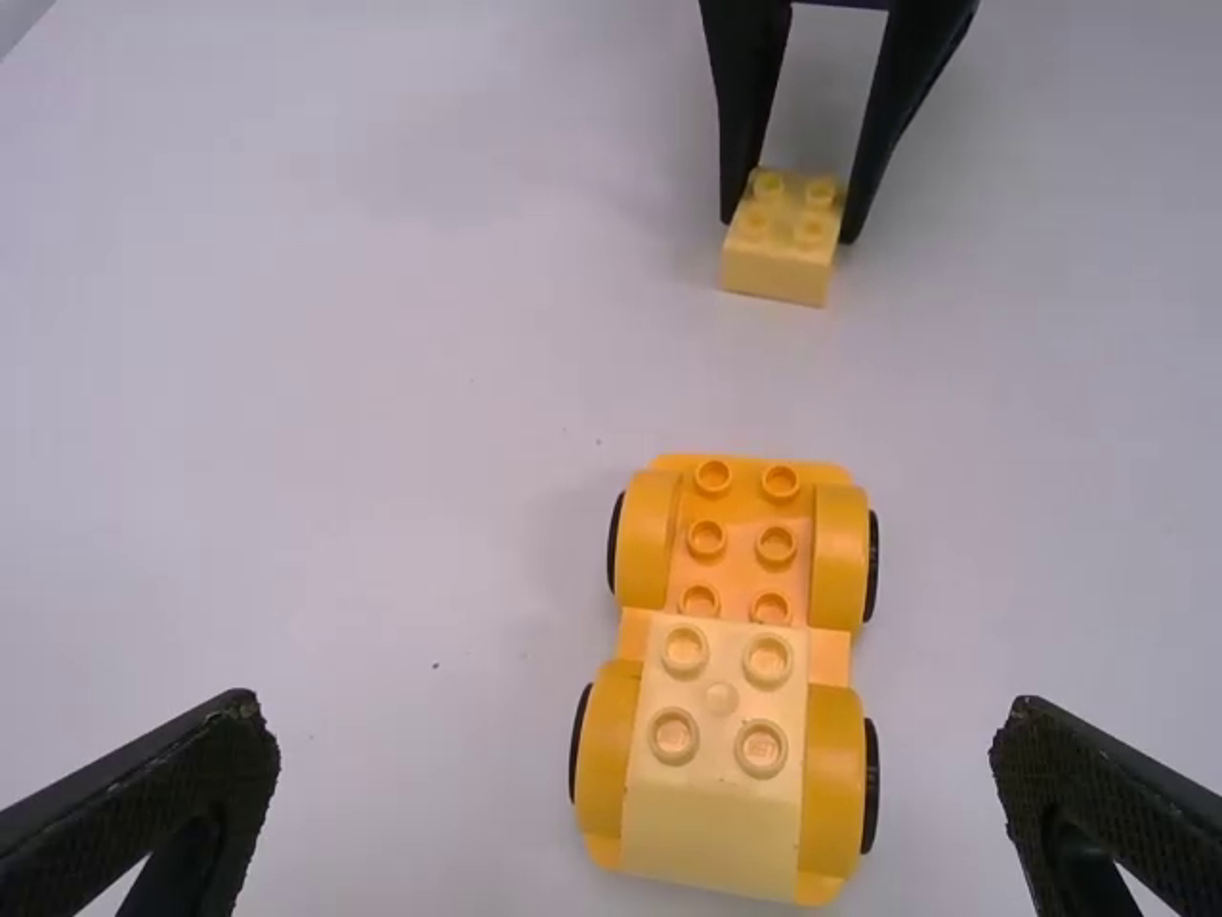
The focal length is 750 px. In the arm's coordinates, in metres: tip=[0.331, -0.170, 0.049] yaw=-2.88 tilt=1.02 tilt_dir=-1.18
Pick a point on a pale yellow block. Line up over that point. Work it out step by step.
Pale yellow block: at (716, 830)
Where the gripper would land: (681, 788)
Gap right in the picture ≈ 0.005 m
Gap up in the picture ≈ -0.007 m
Picture right, in the arm's axes = (cos(yaw), sin(yaw)) = (cos(-2.88), sin(-2.88)) = (-0.966, -0.259)
Picture up, in the arm's axes = (-sin(yaw), cos(yaw)) = (0.259, -0.966)
Move = gap right × picture right + gap up × picture up = 0.005 × (-0.966, -0.259) + (-0.007) × (0.259, -0.966) = (-0.007, 0.005) m
New position = tip + move = (0.331, -0.170) + (-0.007, 0.005) = (0.324, -0.165) m
Length of the move = √((-0.007)² + 0.005²) = 0.009 m
Lined up before moving (within 0.02 m)? 0.009 < 0.02, so yes
